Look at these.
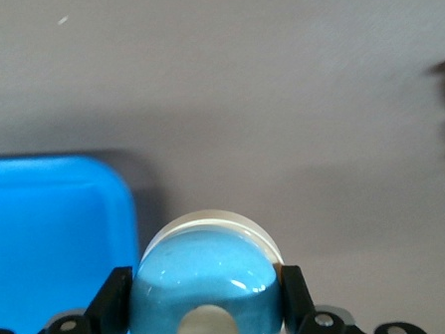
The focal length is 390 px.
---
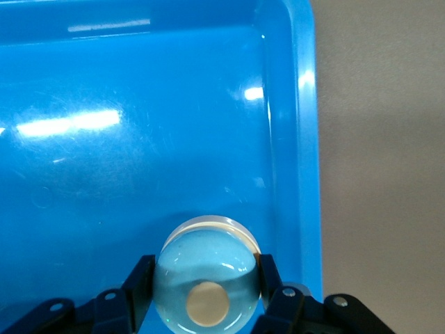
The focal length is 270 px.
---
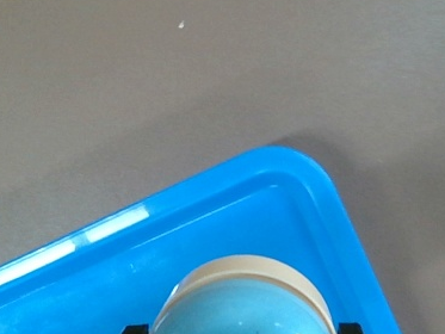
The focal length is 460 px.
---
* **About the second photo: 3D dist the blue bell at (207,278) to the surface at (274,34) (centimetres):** 15.3
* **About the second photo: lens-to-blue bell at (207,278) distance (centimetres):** 12.6
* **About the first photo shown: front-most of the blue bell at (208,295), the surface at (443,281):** blue bell at (208,295)
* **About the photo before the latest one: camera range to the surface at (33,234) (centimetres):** 20.3
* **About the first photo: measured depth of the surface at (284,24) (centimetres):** 24.9
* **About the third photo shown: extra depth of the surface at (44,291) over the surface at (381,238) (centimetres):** 4.2
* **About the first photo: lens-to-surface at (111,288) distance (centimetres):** 14.0
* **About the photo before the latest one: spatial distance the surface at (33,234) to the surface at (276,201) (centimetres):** 18.6
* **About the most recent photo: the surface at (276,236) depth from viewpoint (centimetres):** 28.0
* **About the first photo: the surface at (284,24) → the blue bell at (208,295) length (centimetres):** 18.5
